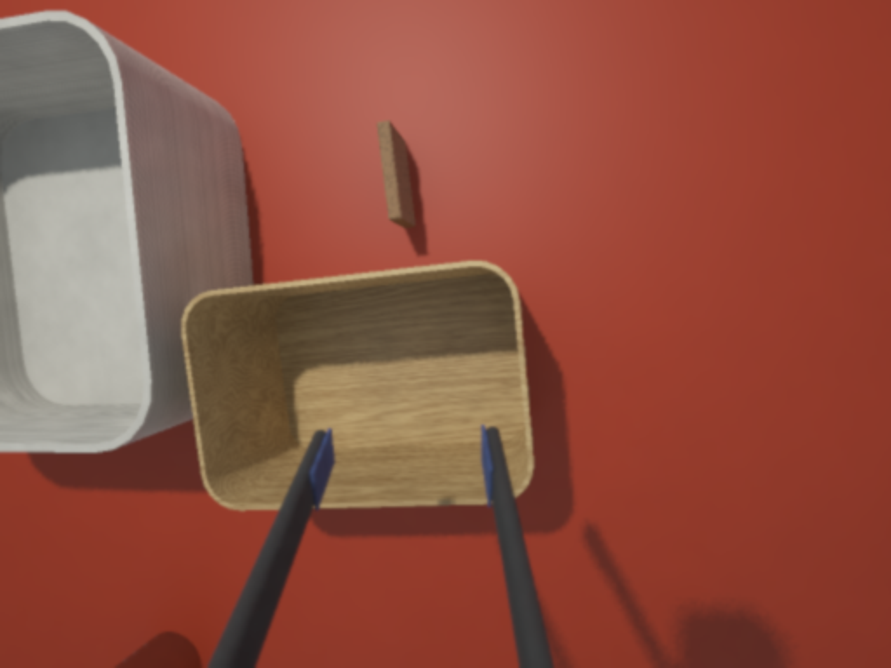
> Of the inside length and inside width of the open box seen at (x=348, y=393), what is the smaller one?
About 10 centimeters.
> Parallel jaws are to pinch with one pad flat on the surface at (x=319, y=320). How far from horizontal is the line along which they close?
About 90°.
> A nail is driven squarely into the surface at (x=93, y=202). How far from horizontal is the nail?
About 90°.
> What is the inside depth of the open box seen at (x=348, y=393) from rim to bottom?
About 8 centimeters.
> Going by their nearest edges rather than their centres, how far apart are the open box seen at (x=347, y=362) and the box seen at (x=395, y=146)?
About 3 centimeters.
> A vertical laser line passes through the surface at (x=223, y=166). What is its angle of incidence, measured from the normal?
About 90°.
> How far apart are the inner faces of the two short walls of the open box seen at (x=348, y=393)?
About 16 centimeters.
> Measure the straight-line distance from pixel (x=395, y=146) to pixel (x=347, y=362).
About 13 centimeters.
